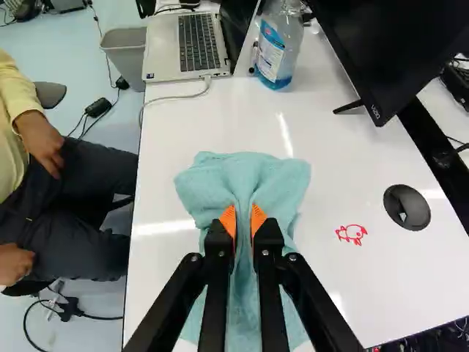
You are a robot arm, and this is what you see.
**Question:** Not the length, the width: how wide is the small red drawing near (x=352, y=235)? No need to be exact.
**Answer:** 3 centimetres.

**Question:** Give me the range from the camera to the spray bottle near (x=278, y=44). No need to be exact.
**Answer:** 35 centimetres.

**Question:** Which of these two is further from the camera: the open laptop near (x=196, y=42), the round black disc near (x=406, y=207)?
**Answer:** The open laptop.

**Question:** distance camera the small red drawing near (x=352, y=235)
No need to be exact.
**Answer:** 30 centimetres.

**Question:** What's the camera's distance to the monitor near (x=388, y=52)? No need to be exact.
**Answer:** 30 centimetres.

